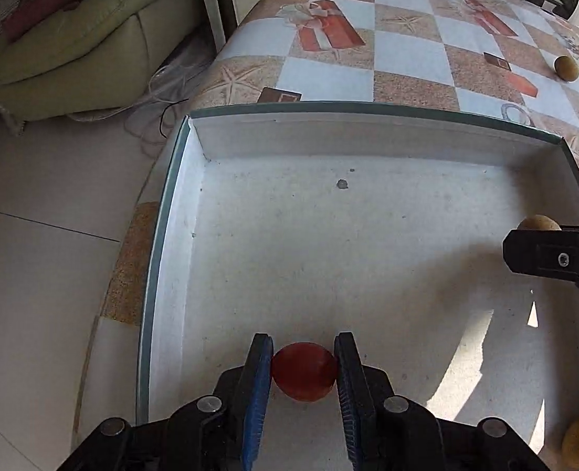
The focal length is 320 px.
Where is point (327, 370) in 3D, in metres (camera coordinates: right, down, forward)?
(0.013, 0.048, 0.107)

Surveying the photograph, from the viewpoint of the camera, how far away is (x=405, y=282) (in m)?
0.138

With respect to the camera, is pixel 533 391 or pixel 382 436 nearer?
pixel 382 436

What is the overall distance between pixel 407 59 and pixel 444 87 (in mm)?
40

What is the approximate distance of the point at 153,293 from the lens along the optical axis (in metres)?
0.113

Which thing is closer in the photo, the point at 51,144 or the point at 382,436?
the point at 382,436

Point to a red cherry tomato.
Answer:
[304, 372]

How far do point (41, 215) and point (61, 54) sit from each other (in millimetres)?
559

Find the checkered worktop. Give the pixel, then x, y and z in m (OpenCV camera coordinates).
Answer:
(406, 48), at (0.094, -0.157, 0.224)

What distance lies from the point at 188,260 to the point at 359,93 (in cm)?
15.2

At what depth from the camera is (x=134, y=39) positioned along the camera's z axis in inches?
26.88

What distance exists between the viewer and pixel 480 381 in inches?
4.54

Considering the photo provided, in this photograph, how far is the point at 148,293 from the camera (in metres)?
0.111

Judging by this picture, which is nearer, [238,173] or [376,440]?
[376,440]

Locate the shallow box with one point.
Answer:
(354, 242)

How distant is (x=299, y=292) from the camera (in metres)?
0.140

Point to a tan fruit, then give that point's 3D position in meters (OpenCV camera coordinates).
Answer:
[538,222], at (0.113, -0.008, 0.115)

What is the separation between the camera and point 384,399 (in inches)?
2.97

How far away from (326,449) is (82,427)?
12.3 centimetres

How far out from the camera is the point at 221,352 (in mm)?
131

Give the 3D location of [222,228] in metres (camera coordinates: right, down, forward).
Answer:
(-0.033, -0.003, 0.157)
